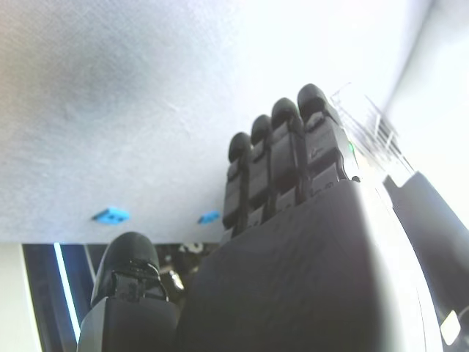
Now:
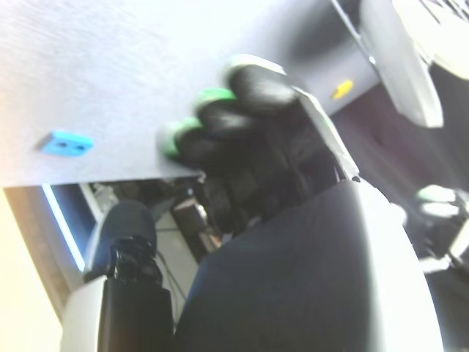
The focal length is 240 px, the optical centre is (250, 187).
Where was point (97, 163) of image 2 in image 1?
[123, 230]
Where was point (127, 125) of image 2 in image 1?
[155, 205]
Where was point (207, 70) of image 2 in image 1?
[216, 174]
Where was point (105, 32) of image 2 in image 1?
[166, 159]
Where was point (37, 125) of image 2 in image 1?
[103, 204]
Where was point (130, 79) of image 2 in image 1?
[169, 180]
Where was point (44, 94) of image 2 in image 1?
[117, 188]
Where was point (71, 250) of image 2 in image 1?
[68, 304]
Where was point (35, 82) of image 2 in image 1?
[117, 182]
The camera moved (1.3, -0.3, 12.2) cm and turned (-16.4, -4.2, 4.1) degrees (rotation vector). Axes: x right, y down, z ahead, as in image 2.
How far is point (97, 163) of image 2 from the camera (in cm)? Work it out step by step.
Same point in image 1: (123, 230)
Lens distortion: small
Without the rotation = (123, 230) rotated by (16.4, 4.2, -4.1) degrees = (147, 168)
Disparity in x = 147 - 97 = 50 px
Pixels from centre = 147 - 250 = -103 px
Depth = (focal length · move right - pixels from centre · move ahead) / disparity = (240 · 1.3 - (-103) · 12.2) / 50 = (312 - (-1256.6)) / 50 = 1568.6 / 50 = 31.4 cm
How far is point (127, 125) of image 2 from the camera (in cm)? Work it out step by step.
Same point in image 1: (155, 205)
Lens distortion: small
Without the rotation = (155, 205) rotated by (16.4, 4.2, -4.1) degrees = (173, 142)
Disparity in x = 173 - 127 = 46 px
Pixels from centre = 173 - 250 = -77 px
Depth = (focal length · move right - pixels from centre · move ahead) / disparity = (240 · 1.3 - (-77) · 12.2) / 46 = (312 - (-939.4)) / 46 = 1251.4 / 46 = 27.2 cm
